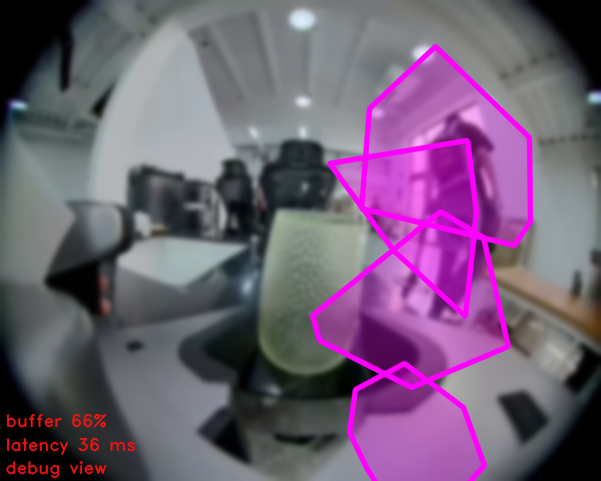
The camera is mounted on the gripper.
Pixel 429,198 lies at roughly 99.4 centimetres from the camera.
